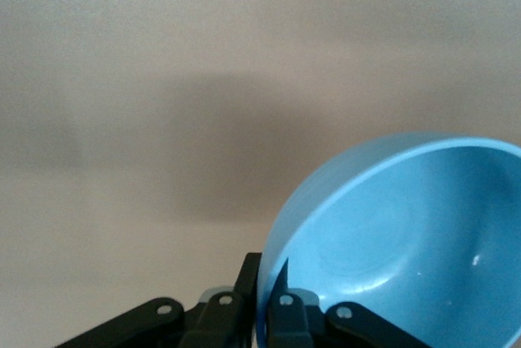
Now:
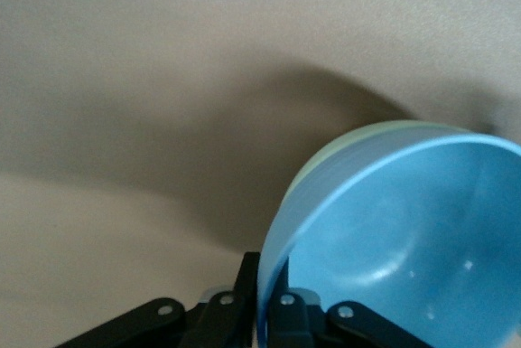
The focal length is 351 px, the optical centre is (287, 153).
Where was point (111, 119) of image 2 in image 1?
hidden
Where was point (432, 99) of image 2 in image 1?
out of view
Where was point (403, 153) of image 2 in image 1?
moved
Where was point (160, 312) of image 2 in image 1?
on the gripper
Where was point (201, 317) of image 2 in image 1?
on the gripper
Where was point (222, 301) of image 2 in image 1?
on the gripper
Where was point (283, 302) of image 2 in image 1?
on the gripper
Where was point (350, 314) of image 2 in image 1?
on the gripper
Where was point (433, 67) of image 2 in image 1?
out of view
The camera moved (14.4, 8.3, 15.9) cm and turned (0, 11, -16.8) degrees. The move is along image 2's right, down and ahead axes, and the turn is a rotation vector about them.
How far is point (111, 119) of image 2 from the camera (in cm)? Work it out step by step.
Match in image 1: hidden, so can't triangulate
Depth by eye ≈ 18.9 cm
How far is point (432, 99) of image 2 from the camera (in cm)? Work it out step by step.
Match in image 1: out of view, so can't triangulate
Depth by eye ≈ 19.9 cm
